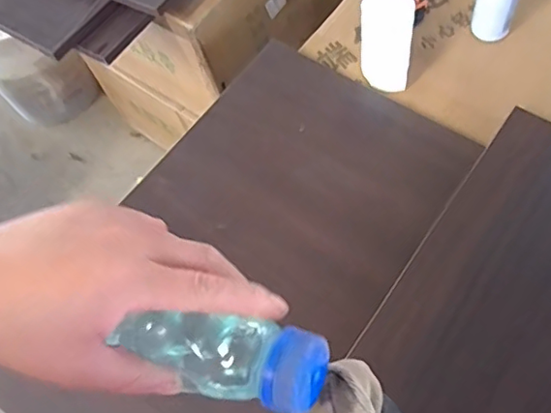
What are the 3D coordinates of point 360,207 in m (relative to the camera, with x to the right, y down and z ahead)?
(0.124, 0.002, 0.796)

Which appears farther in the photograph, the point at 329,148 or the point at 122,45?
the point at 122,45

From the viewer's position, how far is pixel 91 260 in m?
0.258

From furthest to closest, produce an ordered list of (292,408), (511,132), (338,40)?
(338,40) > (511,132) > (292,408)

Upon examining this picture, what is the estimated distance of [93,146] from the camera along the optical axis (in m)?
1.858

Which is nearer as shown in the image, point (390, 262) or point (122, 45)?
point (390, 262)

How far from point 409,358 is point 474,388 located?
0.277ft

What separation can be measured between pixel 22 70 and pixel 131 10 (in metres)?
0.821

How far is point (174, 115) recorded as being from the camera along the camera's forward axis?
1.525m

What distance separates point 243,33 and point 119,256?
0.953 metres

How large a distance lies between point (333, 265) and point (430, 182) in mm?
191

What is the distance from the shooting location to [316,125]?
888 millimetres

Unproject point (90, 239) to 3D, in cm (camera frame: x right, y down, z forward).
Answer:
(-8.4, 1.6, 26.7)

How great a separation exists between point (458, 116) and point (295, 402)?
0.745 metres

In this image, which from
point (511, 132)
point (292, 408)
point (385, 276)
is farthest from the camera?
point (511, 132)

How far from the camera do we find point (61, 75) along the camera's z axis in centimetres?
175.8

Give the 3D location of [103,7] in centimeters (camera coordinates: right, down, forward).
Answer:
(-29.4, -34.3, 104.0)

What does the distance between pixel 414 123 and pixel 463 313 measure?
0.328 m

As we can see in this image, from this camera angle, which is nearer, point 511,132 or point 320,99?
point 511,132

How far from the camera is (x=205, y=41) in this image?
1084mm

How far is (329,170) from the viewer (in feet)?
2.760

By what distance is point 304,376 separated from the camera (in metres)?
0.260

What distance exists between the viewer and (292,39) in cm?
126.7
